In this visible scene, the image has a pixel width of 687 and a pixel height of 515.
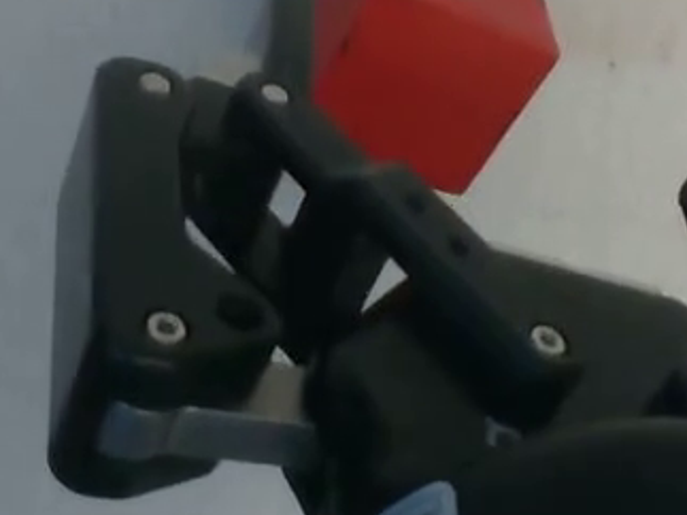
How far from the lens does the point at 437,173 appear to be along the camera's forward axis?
0.325 metres

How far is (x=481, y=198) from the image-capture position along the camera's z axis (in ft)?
1.500

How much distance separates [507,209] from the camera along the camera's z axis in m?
0.460

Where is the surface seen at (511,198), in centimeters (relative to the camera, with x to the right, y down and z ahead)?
(6.0, -2.1, 45.7)

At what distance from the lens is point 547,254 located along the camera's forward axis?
0.474m

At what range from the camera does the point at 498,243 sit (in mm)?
470

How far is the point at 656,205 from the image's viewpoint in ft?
1.508

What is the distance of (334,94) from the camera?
0.309 meters

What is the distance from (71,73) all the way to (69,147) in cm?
3.0

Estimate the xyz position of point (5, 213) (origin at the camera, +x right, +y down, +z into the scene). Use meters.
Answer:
(-0.120, -0.015, 0.461)

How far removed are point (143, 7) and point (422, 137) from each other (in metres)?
0.133

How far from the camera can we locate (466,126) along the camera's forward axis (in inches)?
12.46

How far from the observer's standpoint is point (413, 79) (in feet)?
1.008

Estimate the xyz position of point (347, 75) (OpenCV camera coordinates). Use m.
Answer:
(0.001, -0.043, 0.306)
